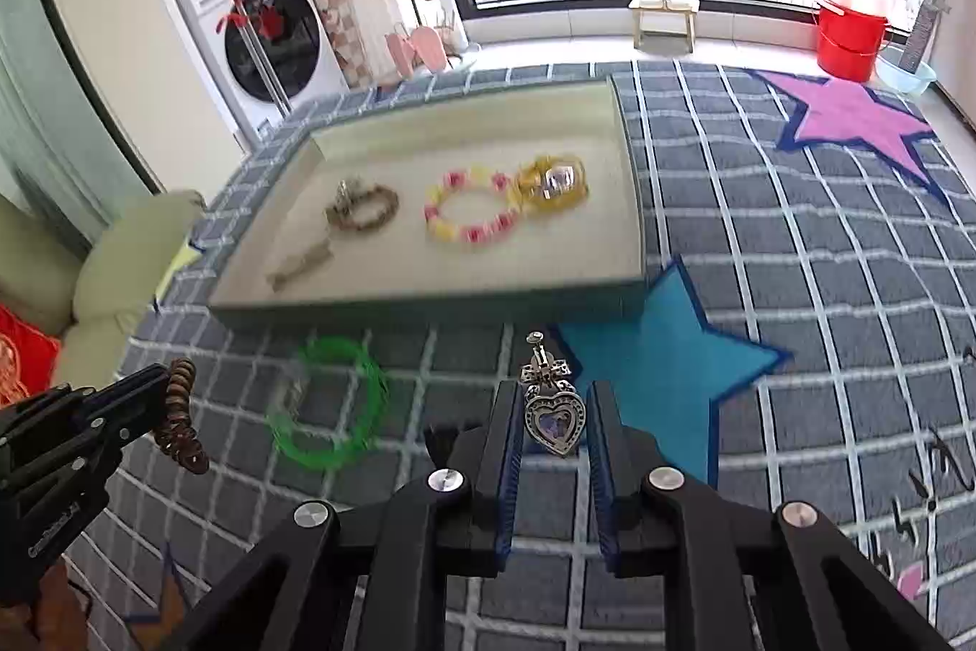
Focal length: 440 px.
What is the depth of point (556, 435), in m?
0.12
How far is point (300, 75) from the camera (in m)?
1.40
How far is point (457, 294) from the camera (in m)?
0.21
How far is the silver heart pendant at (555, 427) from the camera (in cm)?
13.0
